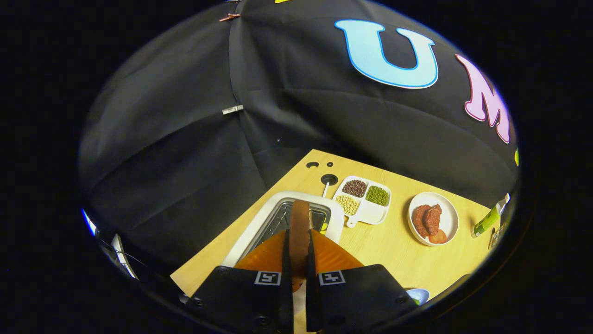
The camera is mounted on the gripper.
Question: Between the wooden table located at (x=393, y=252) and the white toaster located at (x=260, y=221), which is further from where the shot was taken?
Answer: the wooden table

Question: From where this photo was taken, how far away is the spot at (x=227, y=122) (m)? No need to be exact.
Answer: 0.61 m

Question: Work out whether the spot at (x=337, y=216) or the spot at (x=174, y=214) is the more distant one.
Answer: the spot at (x=174, y=214)

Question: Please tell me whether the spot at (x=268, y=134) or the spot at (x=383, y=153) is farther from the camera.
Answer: the spot at (x=268, y=134)

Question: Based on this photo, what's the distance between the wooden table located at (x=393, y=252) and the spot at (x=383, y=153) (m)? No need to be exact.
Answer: 0.39 m

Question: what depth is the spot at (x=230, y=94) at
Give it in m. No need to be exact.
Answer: 0.55 m

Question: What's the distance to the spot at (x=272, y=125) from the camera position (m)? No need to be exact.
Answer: 0.70 m

